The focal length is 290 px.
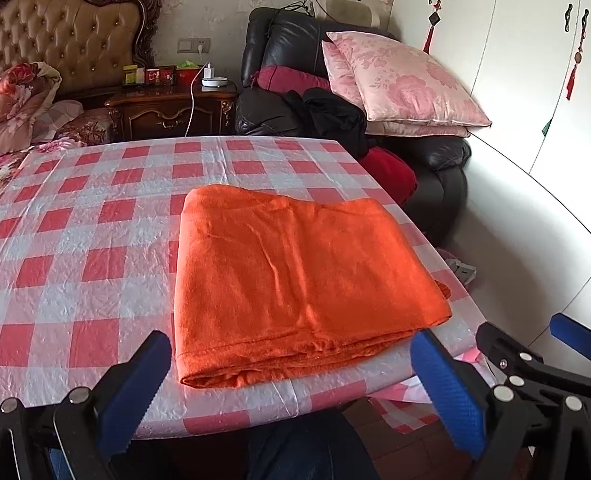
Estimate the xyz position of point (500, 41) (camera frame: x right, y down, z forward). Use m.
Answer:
(0.787, -0.773, 0.715)

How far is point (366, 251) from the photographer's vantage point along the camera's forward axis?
1.113ft

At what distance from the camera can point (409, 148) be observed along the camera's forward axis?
3.355 ft

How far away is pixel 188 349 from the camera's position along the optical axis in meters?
0.21

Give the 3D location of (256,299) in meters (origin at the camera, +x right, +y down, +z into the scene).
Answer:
(-0.036, 0.055, 0.268)

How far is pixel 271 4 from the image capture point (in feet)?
3.89

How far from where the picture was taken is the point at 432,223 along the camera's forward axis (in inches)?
40.52

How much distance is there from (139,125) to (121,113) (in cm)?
10.3

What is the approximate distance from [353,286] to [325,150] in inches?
16.82

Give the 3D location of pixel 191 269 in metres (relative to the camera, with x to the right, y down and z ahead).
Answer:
(-0.103, 0.029, 0.277)

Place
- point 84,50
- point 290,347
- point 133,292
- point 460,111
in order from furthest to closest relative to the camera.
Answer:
1. point 84,50
2. point 460,111
3. point 133,292
4. point 290,347

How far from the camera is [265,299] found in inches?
10.61

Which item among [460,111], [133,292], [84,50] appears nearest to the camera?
[133,292]

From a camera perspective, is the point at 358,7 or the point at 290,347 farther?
the point at 358,7

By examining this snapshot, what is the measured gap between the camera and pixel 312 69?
1.12 metres

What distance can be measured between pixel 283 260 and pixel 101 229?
0.25 meters

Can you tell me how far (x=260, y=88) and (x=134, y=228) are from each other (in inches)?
37.43

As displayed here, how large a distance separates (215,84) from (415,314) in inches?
49.87

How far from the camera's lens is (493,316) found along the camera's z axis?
911 millimetres

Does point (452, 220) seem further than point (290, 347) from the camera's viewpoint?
Yes

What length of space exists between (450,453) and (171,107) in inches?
64.71

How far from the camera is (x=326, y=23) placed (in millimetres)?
1060

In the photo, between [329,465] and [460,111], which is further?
[460,111]
